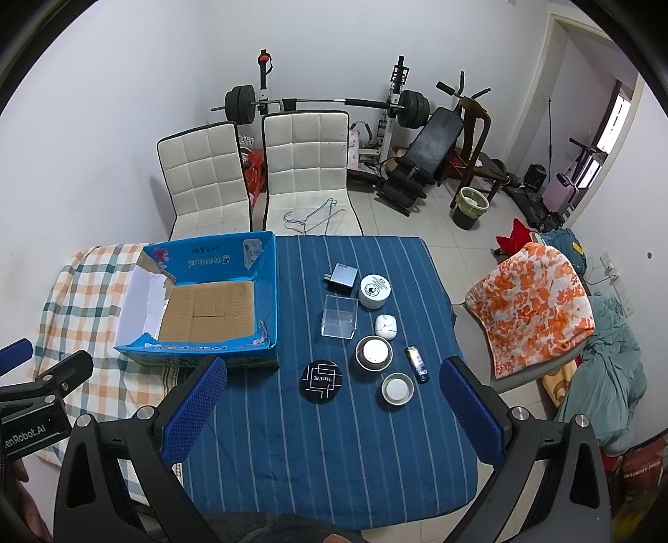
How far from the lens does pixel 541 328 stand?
58.6 cm

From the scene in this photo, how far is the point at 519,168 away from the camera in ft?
7.251

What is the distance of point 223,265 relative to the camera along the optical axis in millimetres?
546

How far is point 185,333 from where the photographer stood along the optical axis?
0.491m

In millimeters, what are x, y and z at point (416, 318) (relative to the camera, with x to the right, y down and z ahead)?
(192, 79, 556)

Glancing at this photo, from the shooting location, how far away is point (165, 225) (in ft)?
4.076

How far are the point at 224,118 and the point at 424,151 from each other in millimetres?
1601

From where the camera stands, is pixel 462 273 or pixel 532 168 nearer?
pixel 462 273

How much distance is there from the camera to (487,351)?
0.817 m

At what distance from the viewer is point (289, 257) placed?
621 mm

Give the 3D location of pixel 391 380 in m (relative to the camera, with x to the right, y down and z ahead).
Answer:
(0.114, 0.186, 0.461)

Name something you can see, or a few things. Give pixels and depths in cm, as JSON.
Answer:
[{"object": "striped cloth", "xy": [334, 439], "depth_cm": 40.7}]

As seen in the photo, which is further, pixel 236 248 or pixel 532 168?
pixel 532 168

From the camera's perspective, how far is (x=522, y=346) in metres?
0.648

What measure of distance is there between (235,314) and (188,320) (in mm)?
116

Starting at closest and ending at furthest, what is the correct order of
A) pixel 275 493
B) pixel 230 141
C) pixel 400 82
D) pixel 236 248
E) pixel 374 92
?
pixel 275 493, pixel 236 248, pixel 230 141, pixel 400 82, pixel 374 92

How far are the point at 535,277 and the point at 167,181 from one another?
1.552 meters

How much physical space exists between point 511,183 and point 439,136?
1.369 metres
